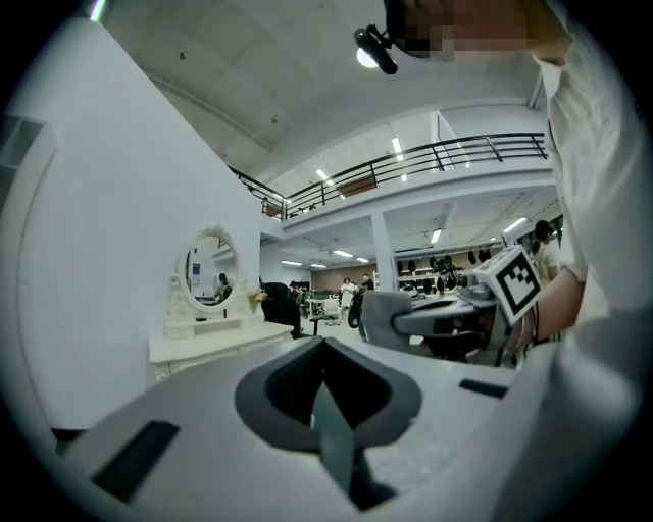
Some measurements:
<question>Which one is less deep in the scene, point [247, 240] or point [342, 263]?</question>
<answer>point [247, 240]</answer>
<question>Distance of point [262, 262] from the lens in meters? Digits only.</question>
<answer>4.38</answer>
<question>Compare the depth of point [206, 333] and point [299, 257]. Which is farther?</question>
<answer>point [299, 257]</answer>
<question>Let me check the distance from point [299, 257] to point [262, 262]. Measure in meters. Digits only.</question>
<answer>1.22</answer>
<question>From the camera's point of view, is point [409, 255] or point [321, 183] farther away?</question>
<answer>point [321, 183]</answer>
